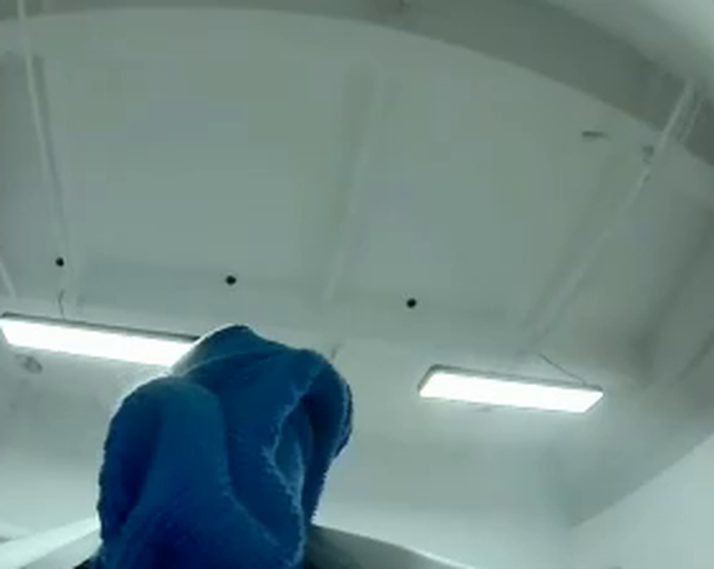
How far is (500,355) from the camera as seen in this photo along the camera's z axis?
258.8 cm

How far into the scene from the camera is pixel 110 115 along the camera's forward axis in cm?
133.2

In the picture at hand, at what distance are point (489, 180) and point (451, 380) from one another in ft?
3.117

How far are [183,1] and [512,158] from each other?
1.569 meters

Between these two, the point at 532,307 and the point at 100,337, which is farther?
the point at 532,307

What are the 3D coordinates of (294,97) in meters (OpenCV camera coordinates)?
(-0.214, -0.777, 1.532)

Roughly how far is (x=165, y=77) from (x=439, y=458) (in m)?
2.987

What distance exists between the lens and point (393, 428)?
2.842 meters

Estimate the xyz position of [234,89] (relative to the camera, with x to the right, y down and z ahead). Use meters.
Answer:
(-0.447, -0.812, 1.448)

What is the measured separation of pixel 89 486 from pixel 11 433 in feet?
2.085

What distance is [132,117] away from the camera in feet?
4.500

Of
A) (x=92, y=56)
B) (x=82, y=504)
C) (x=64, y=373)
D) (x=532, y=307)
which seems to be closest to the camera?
(x=92, y=56)

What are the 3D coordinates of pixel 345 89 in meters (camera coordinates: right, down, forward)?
(-0.009, -0.802, 1.566)

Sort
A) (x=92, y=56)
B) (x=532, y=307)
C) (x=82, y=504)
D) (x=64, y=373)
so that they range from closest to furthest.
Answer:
(x=92, y=56)
(x=82, y=504)
(x=64, y=373)
(x=532, y=307)

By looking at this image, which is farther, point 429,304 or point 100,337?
point 429,304

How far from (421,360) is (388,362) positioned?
0.686 feet

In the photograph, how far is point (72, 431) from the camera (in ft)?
5.673

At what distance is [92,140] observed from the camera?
1358 millimetres

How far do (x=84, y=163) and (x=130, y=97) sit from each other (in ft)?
1.242

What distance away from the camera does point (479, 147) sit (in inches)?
72.09

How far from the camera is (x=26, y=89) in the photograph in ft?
3.722

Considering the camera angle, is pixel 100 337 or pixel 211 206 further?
pixel 211 206

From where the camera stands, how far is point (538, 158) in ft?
6.246
